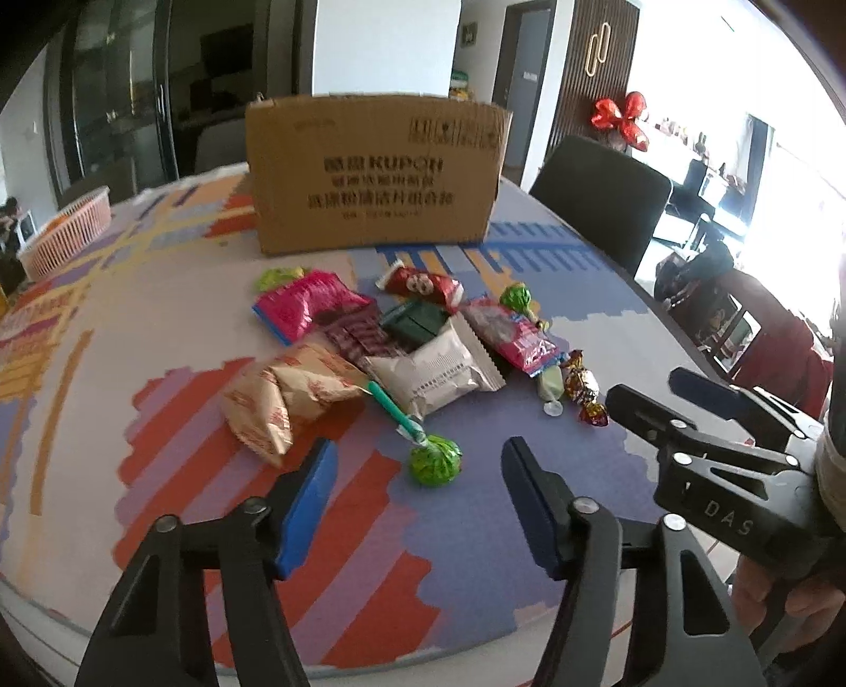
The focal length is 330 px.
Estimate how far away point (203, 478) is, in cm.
13.9
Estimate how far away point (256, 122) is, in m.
0.179
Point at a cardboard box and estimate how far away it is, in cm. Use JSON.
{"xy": [342, 170], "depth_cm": 23.1}
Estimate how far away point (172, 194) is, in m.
0.448
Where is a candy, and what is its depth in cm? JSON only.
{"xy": [401, 280], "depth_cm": 24.3}
